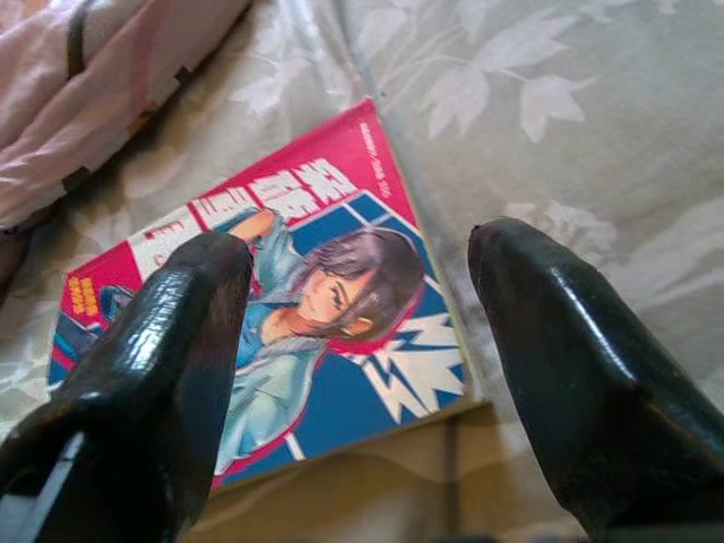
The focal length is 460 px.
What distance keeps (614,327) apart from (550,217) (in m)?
0.097

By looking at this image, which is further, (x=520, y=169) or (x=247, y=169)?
(x=247, y=169)

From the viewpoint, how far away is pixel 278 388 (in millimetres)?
156

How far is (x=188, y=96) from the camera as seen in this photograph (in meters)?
0.301

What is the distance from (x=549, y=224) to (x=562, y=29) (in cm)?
9.3

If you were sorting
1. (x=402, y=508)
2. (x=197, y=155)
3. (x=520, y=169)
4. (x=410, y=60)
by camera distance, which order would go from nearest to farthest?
(x=402, y=508)
(x=520, y=169)
(x=410, y=60)
(x=197, y=155)

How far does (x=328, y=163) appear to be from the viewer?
0.201 m

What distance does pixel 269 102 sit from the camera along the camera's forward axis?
10.17 inches

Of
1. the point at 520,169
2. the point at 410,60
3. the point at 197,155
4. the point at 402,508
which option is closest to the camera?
the point at 402,508

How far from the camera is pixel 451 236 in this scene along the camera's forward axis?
0.164 metres

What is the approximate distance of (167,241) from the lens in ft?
0.755

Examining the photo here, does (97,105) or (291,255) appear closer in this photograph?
(291,255)

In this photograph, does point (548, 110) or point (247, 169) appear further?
point (247, 169)

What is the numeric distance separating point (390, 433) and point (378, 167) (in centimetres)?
10.3

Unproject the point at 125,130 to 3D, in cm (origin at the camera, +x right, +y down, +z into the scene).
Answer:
(-14.8, -8.5, 28.8)

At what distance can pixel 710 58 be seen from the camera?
0.150 m

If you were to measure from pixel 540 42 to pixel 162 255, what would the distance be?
0.198 meters

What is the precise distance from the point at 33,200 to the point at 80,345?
0.109 m

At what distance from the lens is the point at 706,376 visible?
0.115m

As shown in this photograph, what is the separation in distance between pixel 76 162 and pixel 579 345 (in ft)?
1.009

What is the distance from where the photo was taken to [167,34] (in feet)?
0.928

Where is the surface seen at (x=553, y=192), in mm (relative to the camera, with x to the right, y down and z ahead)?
(67, -24, 154)

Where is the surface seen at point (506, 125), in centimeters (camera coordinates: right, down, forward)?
(5.7, -5.4, 17.6)
